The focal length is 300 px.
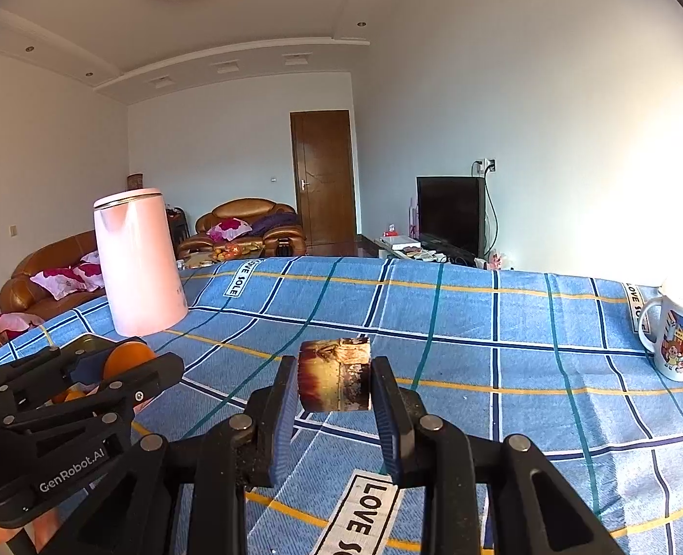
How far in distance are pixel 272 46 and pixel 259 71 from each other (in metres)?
0.77

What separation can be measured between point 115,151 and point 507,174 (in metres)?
4.59

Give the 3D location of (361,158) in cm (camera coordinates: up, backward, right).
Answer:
(169.0, -403.4, 29.9)

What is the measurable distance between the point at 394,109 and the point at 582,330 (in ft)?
9.73

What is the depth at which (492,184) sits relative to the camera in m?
1.50

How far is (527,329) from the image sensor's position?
301 mm

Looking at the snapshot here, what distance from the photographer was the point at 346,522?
0.435ft

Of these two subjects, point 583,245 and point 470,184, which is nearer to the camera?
point 583,245

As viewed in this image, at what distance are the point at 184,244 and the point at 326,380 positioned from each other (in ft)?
12.00

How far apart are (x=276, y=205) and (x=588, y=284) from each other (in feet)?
12.56

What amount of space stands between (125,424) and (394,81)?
3209mm

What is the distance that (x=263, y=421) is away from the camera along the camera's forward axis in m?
0.08

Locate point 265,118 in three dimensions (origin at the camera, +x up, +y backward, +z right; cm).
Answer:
(232.7, -382.7, -108.5)

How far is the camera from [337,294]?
0.41 m

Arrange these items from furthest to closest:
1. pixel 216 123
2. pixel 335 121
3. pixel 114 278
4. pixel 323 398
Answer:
1. pixel 335 121
2. pixel 216 123
3. pixel 114 278
4. pixel 323 398

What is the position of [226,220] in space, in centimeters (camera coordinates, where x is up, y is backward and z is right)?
(72.9, -353.1, -144.7)

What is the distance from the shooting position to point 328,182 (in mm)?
4323

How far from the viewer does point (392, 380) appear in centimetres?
10.0

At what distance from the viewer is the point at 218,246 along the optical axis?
3.15 metres

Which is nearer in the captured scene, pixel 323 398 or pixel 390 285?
pixel 323 398

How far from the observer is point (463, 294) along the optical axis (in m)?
0.36

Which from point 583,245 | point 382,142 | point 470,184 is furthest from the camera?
point 382,142
